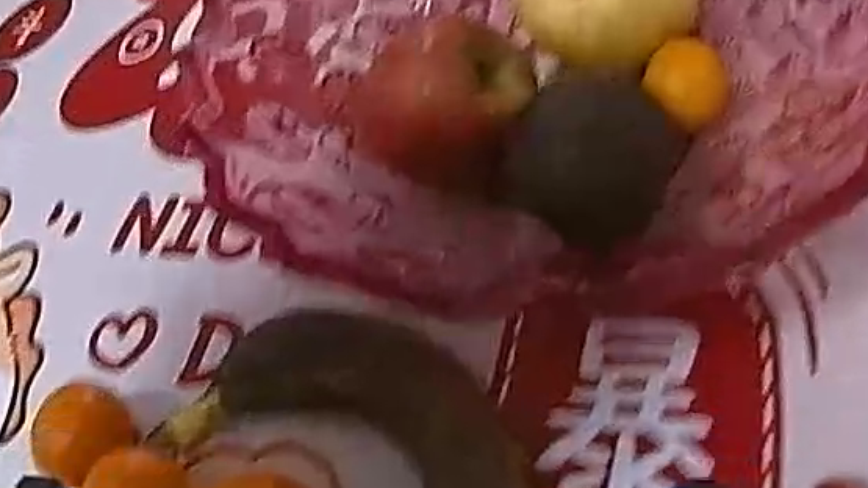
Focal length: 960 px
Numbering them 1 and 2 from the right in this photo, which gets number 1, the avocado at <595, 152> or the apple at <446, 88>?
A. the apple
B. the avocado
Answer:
B
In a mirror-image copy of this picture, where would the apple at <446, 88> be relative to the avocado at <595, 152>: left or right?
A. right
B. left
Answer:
A
